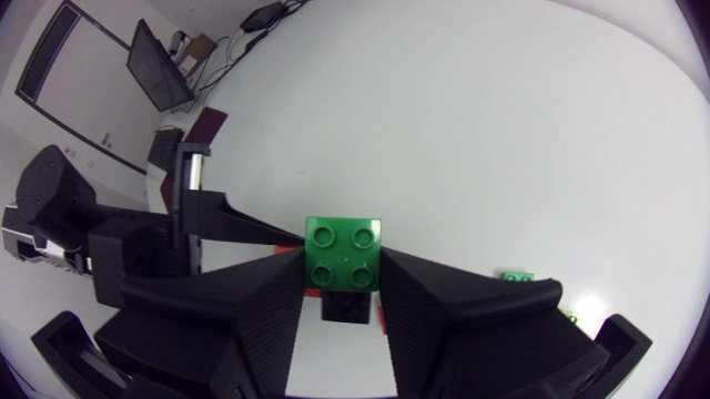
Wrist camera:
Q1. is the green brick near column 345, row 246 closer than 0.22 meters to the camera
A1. Yes

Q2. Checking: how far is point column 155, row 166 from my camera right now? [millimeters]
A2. Approx. 892 millimeters

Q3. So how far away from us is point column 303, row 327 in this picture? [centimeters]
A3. Approx. 29.1 centimeters

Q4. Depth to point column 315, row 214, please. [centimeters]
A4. Approx. 35.1 centimeters

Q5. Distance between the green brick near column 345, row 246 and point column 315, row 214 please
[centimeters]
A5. Approx. 25.4 centimeters

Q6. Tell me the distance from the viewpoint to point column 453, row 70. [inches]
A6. Approx. 13.0 inches

